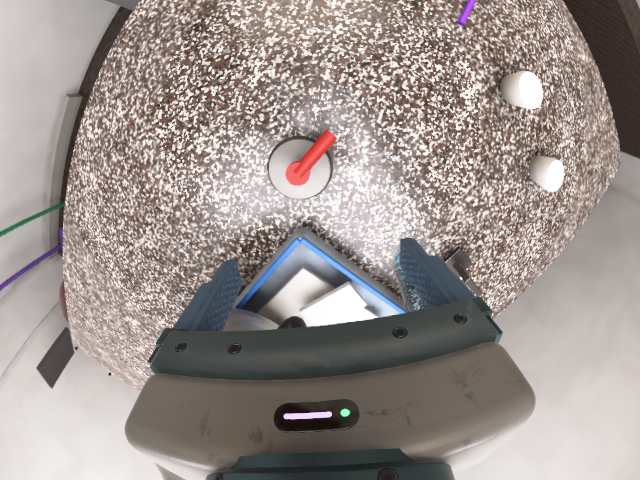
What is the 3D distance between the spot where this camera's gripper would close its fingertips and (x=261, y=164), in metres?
0.197

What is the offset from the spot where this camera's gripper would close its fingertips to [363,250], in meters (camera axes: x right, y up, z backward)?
(0.067, -0.001, -0.204)

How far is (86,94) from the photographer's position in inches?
32.67

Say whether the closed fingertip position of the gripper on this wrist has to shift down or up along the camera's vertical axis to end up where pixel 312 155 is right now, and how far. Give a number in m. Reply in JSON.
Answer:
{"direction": "up", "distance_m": 0.107}

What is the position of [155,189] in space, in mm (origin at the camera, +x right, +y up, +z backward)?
(-253, 78, -315)

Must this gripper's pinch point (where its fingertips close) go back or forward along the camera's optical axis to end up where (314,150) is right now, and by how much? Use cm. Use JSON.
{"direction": "forward", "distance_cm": 9.2}

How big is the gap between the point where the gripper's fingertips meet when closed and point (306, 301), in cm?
23.3

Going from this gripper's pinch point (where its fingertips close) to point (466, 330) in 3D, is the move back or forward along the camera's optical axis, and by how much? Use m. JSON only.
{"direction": "back", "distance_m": 0.102}

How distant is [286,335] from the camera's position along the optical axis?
72 millimetres

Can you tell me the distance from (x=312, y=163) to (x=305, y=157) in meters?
0.010

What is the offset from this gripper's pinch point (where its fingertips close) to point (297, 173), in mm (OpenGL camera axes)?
(-24, 89, -104)

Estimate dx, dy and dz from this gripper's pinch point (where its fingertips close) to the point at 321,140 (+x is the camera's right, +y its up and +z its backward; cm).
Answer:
(0.3, 12.2, -8.8)

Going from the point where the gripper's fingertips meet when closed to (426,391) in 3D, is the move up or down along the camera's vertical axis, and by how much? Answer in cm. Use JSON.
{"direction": "down", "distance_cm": 2.0}

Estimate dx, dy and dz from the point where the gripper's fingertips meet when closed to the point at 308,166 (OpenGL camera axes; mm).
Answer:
(-12, 96, -101)

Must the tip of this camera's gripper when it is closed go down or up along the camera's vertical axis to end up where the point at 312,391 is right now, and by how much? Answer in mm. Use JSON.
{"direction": "down", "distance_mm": 21}

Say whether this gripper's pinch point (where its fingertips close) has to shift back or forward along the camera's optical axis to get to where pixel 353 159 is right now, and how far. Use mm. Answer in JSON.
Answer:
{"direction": "forward", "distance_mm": 140}

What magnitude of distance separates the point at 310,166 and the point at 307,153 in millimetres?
15

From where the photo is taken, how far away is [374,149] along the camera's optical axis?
0.296 metres

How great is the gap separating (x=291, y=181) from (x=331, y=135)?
0.227ft

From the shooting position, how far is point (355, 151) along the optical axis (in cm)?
29.8
